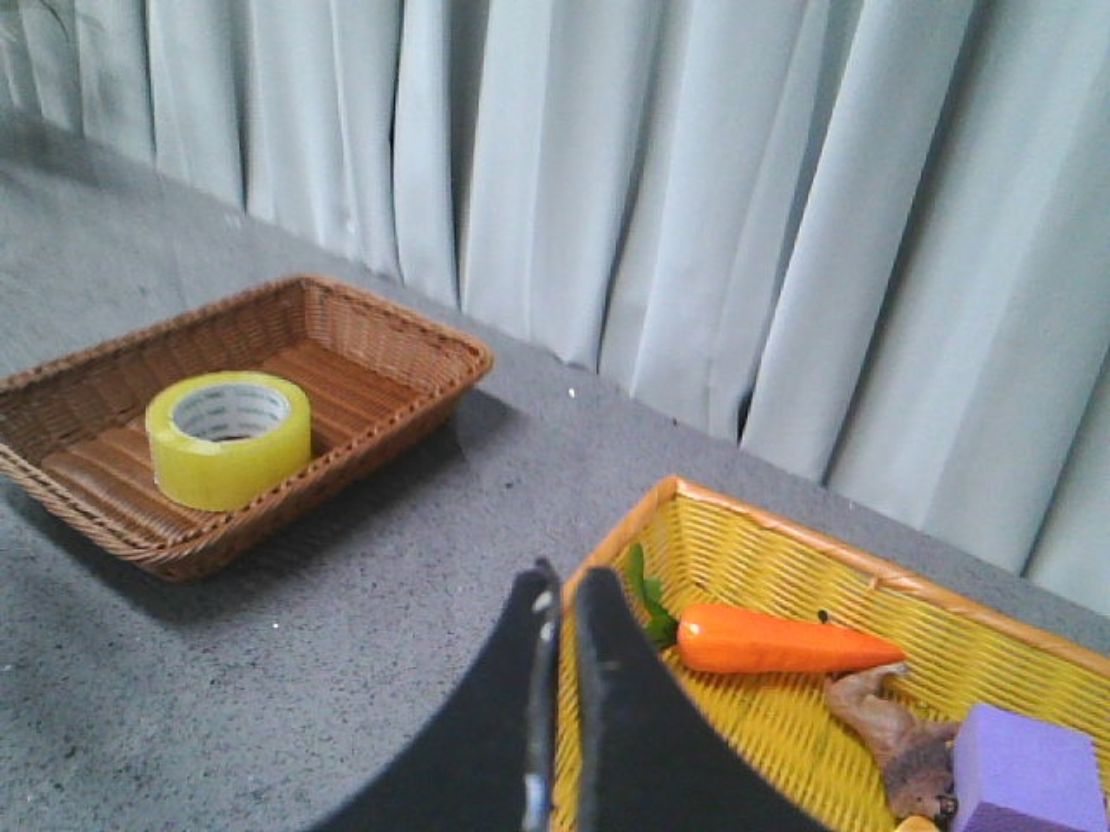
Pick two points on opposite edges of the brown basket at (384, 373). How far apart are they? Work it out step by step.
True size ≈ 33.6 cm
Opposite edges: (39, 500), (478, 341)
Size in pixels = sqrt((478 - 39)^2 + (500 - 341)^2) = 467 px
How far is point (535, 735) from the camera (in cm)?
7.4
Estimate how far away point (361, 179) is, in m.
0.901
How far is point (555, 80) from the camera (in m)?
0.717
